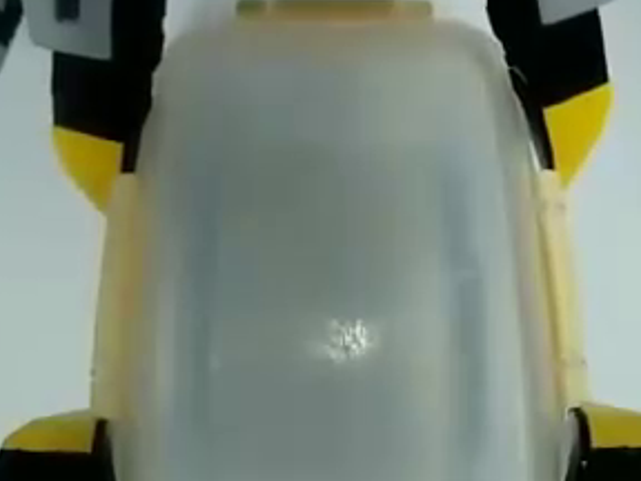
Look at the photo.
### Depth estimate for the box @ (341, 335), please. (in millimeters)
168

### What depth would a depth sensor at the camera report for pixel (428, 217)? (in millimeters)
179

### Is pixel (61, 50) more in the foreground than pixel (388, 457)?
yep

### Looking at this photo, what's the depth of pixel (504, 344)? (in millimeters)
163

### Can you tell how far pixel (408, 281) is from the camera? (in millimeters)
172

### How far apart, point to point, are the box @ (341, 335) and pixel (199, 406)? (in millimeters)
58

